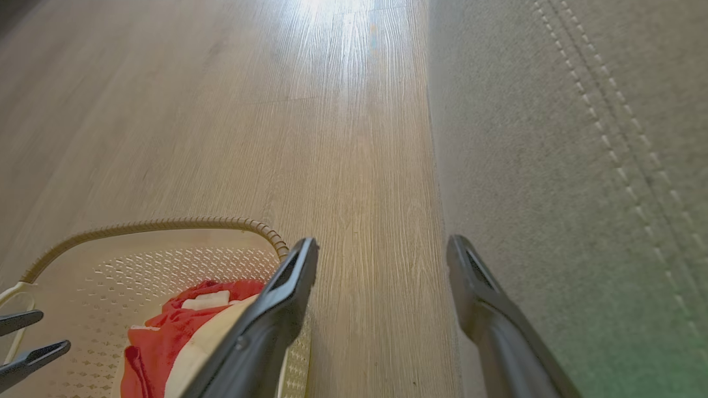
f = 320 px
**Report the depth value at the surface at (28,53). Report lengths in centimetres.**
99.2 cm.

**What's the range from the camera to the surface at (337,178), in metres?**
0.520 m.

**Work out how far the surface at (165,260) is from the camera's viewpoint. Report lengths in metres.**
0.361 m.

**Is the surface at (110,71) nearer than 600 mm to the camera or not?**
No.

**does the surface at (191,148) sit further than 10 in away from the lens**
Yes.

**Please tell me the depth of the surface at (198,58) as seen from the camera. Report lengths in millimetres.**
783 mm.

